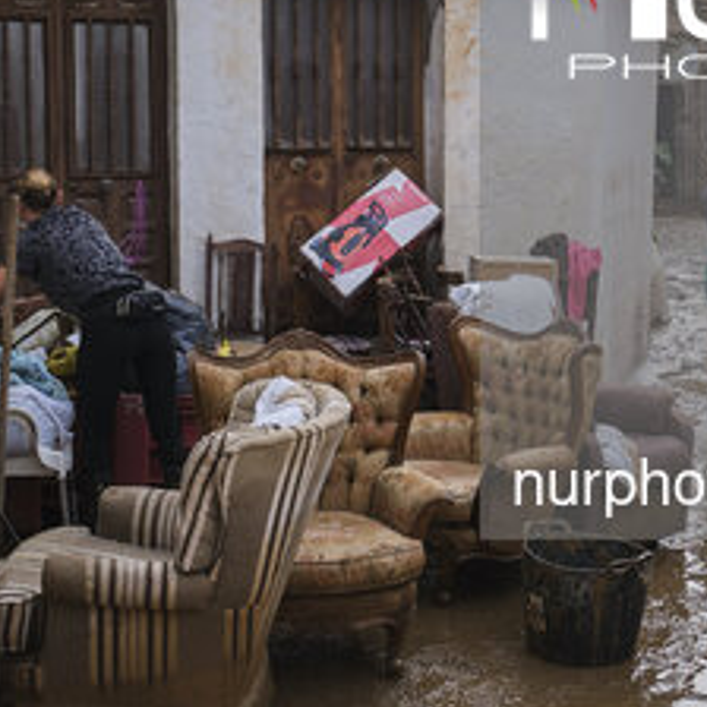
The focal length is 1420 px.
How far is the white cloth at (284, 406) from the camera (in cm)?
485.0
